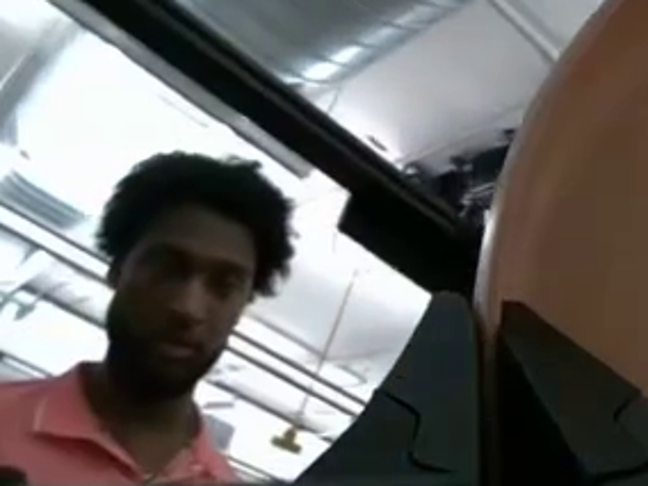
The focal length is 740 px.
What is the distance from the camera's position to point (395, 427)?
0.067 m

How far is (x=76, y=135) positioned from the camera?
3003mm

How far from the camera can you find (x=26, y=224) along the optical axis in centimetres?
335.3

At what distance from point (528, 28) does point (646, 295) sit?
2.065 m

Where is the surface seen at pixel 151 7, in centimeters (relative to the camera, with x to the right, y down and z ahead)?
(-12.1, -16.9, 54.2)

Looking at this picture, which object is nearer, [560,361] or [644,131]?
[560,361]

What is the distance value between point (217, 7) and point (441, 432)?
6.305 feet

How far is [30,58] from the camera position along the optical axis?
2804mm

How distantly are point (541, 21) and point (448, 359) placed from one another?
6.934 ft

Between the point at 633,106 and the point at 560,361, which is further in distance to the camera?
the point at 633,106

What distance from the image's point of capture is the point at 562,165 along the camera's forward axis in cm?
13.0

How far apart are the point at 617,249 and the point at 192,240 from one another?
63.9cm

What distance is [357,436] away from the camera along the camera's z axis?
0.217ft

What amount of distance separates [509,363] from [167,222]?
2.268 ft

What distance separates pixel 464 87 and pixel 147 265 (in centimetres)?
172.1

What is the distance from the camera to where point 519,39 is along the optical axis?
208.6 centimetres

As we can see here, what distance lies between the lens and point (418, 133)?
96.84 inches

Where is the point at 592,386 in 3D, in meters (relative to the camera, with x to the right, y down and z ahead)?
(0.028, 0.015, 0.073)

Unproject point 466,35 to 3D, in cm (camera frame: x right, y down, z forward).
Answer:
(42.6, -61.5, 212.5)

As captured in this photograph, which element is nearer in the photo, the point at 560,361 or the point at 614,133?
the point at 560,361

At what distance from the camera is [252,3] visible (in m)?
1.832
